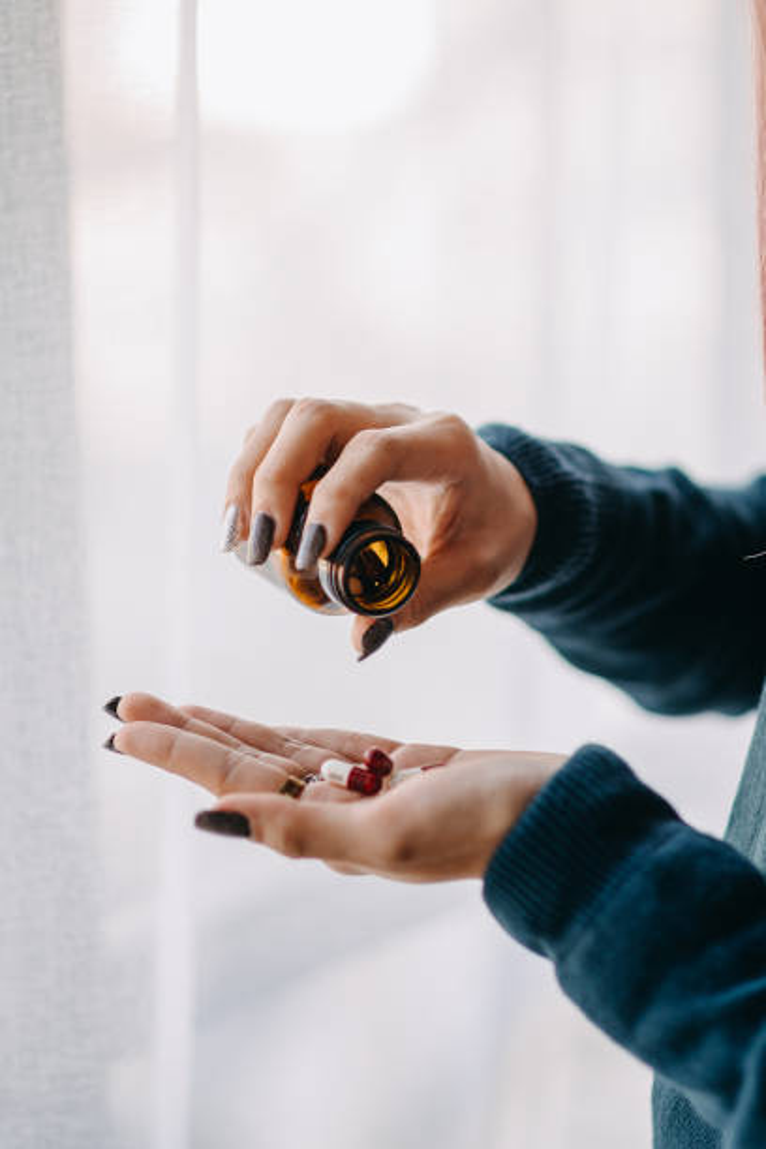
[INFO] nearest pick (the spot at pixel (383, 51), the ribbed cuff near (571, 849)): The ribbed cuff near (571, 849)
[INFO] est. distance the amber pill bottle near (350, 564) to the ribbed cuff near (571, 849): 15 centimeters
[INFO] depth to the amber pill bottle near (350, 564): 67 centimeters
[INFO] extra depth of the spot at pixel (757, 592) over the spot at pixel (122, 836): 18 centimeters
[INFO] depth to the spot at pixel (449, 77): 95 centimeters
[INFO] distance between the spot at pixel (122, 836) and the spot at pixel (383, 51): 44 centimeters
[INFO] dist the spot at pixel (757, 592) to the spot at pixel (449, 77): 35 centimeters
